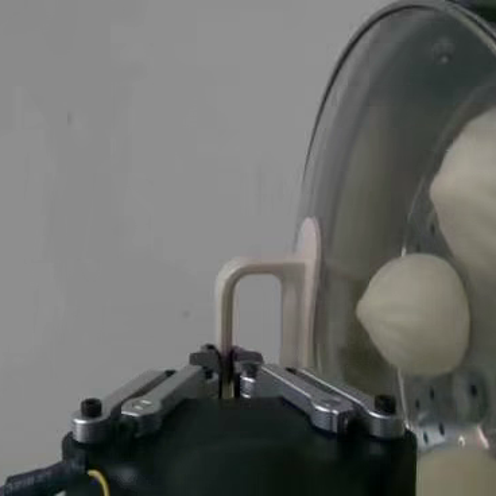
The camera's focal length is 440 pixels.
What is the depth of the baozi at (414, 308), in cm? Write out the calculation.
Real size: about 7.2 cm
Endpoints: (386, 263), (453, 368)
Apparent size = sqrt((453 - 386)^2 + (368 - 263)^2) = 125 px
Distance = focal length * real size / apparent size = 440 * 7.2 / 125 = 25.3 cm
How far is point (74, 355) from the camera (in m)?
0.542
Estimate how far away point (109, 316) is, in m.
0.535
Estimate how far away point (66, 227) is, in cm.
51.7
